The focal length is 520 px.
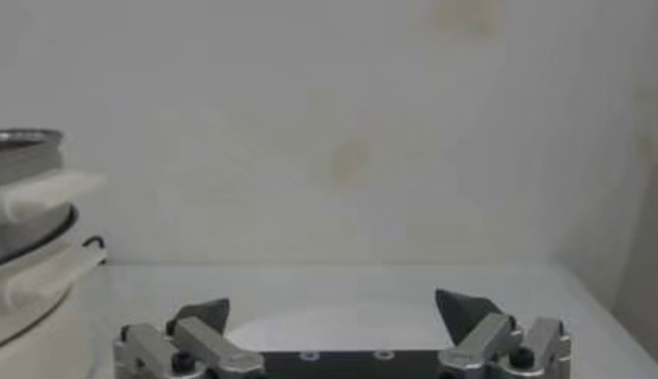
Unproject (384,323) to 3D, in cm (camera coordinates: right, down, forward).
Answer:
(5.5, 13.5, 52.0)

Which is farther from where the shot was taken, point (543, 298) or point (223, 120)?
point (223, 120)

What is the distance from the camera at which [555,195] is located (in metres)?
0.687

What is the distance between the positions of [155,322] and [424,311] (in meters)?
0.294

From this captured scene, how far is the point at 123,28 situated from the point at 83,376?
0.427 m

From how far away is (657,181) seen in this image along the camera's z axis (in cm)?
68.1

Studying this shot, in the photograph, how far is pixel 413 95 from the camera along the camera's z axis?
65.8 centimetres

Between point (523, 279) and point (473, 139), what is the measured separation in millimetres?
188

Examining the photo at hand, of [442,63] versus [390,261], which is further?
[390,261]

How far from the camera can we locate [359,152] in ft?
2.222

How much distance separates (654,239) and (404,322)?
1.338ft

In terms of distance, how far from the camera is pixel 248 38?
0.645 metres

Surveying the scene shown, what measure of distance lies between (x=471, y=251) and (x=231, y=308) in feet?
1.090

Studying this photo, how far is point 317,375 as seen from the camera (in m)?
0.154

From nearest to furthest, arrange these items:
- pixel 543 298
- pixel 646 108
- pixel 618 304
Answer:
1. pixel 543 298
2. pixel 646 108
3. pixel 618 304

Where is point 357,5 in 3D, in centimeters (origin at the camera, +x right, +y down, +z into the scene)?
(3.5, -22.6, 63.1)

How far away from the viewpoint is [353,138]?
67.3cm

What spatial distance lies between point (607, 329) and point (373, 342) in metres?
0.245

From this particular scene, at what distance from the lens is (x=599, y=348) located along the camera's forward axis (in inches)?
19.65

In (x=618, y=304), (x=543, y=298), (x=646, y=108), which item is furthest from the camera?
(x=618, y=304)

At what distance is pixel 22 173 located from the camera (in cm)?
36.1

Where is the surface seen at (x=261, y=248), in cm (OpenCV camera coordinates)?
(-9.5, 8.2, 71.3)
